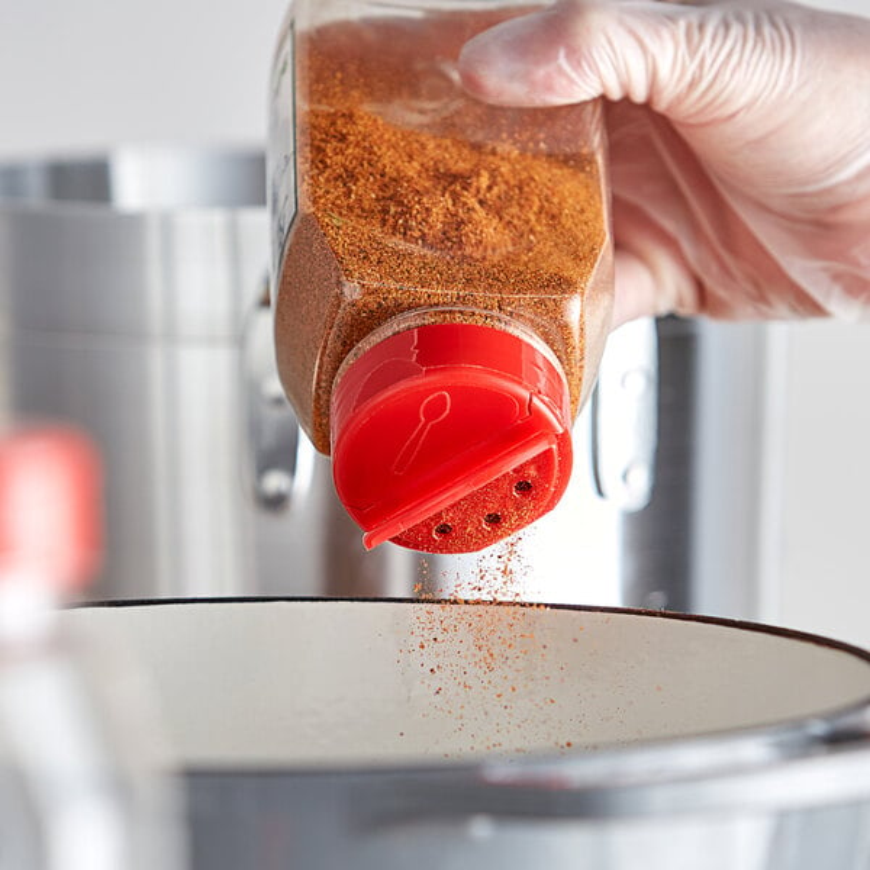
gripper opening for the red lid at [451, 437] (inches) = 2.1
